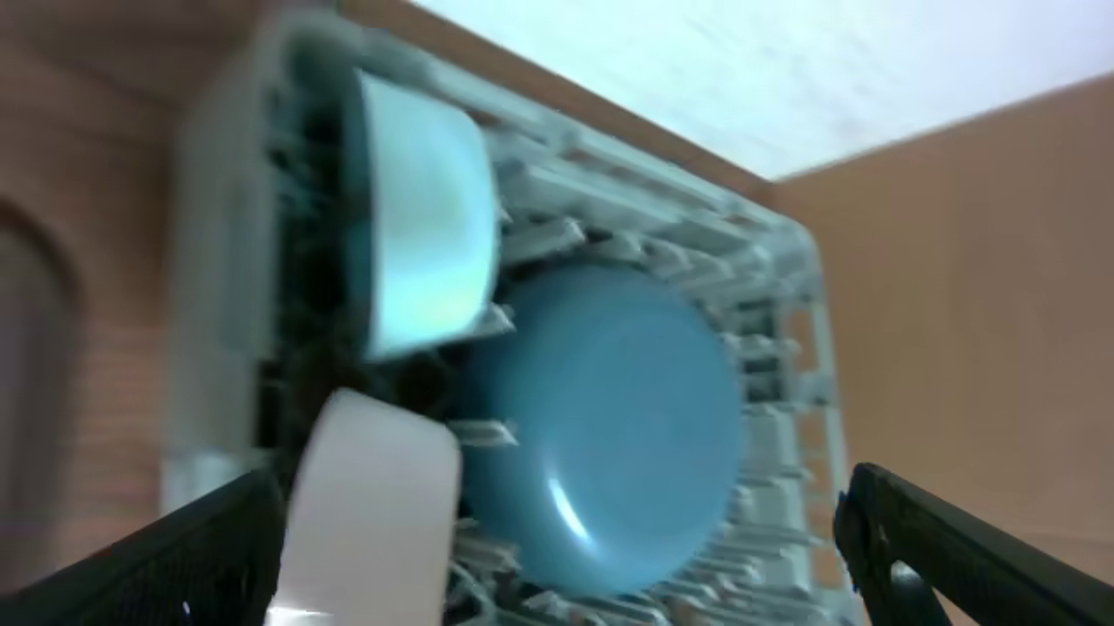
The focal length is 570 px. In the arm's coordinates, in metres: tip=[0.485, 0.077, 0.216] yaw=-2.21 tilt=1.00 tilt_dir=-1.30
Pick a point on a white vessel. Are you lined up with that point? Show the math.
White vessel: at (368, 512)
Going straight down, the gripper lands at: (306, 499)
Error right in the picture ≈ 0.020 m
Error up in the picture ≈ -0.004 m
Picture right, in the arm's axes = (cos(yaw), sin(yaw)) = (cos(-2.21), sin(-2.21)) = (-0.597, -0.803)
Picture up, in the arm's axes = (-sin(yaw), cos(yaw)) = (0.803, -0.597)
Move = error right * picture right + error up * picture up = 0.020 * (-0.597, -0.803) + (-0.004) * (0.803, -0.597) = (-0.015, -0.014) m
Goal = tip + move = (0.485, 0.077) + (-0.015, -0.014) = (0.470, 0.063) m
Distance to move = sqrt((-0.015)^2 + (-0.014)^2) = 0.021 m
Lined up (within 0.02 m)? 0.021 >= 0.02, so no
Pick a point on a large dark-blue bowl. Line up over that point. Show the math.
Large dark-blue bowl: at (601, 437)
Going straight down, the gripper lands at: (306, 499)
Error right in the picture ≈ 0.151 m
Error up in the picture ≈ 0.029 m
Picture right, in the arm's axes = (cos(yaw), sin(yaw)) = (cos(-2.21), sin(-2.21)) = (-0.597, -0.803)
Picture up, in the arm's axes = (-sin(yaw), cos(yaw)) = (0.803, -0.597)
Move = error right * picture right + error up * picture up = 0.151 * (-0.597, -0.803) + 0.029 * (0.803, -0.597) = (-0.067, -0.139) m
Goal = tip + move = (0.485, 0.077) + (-0.067, -0.139) = (0.418, -0.062) m
Distance to move = sqrt((-0.067)^2 + (-0.139)^2) = 0.154 m
Lined up before moving (within 0.02 m)? 0.154 >= 0.02, so no
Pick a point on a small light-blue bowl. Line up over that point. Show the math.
Small light-blue bowl: at (420, 216)
Going straight down, the gripper lands at: (306, 499)
Error right in the picture ≈ 0.019 m
Error up in the picture ≈ 0.093 m
Picture right, in the arm's axes = (cos(yaw), sin(yaw)) = (cos(-2.21), sin(-2.21)) = (-0.597, -0.803)
Picture up, in the arm's axes = (-sin(yaw), cos(yaw)) = (0.803, -0.597)
Move = error right * picture right + error up * picture up = 0.019 * (-0.597, -0.803) + 0.093 * (0.803, -0.597) = (0.063, -0.071) m
Goal = tip + move = (0.485, 0.077) + (0.063, -0.071) = (0.548, 0.006) m
Distance to move = sqrt(0.063^2 + (-0.071)^2) = 0.095 m
Lined up before moving (within 0.02 m)? 0.095 >= 0.02, so no
